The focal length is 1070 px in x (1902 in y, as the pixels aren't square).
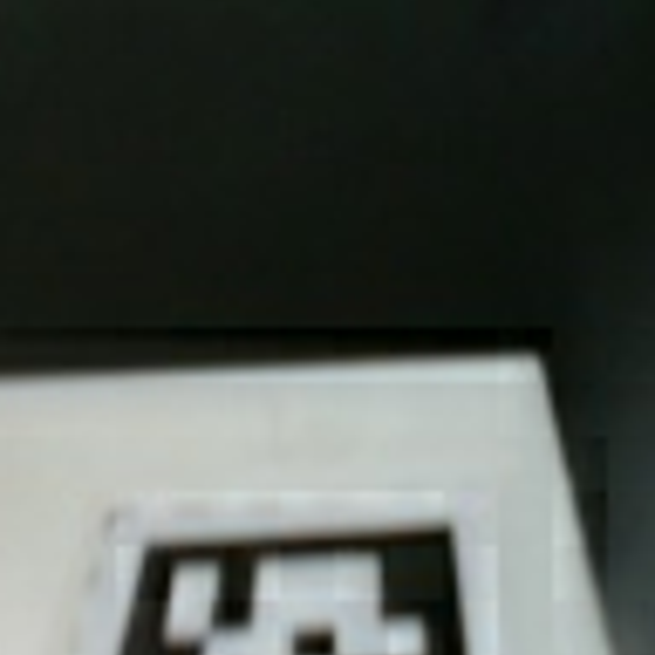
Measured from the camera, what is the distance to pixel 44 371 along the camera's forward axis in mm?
101

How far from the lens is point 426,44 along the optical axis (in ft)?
0.30

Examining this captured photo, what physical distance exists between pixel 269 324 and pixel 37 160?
0.86 inches

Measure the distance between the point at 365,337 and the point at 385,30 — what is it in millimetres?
16

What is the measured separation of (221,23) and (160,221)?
0.45 inches

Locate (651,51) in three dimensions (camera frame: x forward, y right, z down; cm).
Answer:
(9.2, 2.8, -1.3)

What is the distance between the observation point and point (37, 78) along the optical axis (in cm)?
9.6

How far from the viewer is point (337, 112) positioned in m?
0.10

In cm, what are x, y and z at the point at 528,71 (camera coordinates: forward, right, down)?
(9.3, 1.7, -1.3)

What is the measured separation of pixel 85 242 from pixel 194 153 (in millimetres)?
11

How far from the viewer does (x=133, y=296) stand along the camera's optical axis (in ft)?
0.32

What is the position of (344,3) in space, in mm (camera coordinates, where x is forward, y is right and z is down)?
(93, 1, -16)

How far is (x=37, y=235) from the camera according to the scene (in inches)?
3.87

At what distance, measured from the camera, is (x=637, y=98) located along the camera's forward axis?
9.2cm

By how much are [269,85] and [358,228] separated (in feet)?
0.03

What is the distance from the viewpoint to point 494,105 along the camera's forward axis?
93 mm

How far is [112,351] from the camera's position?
100mm
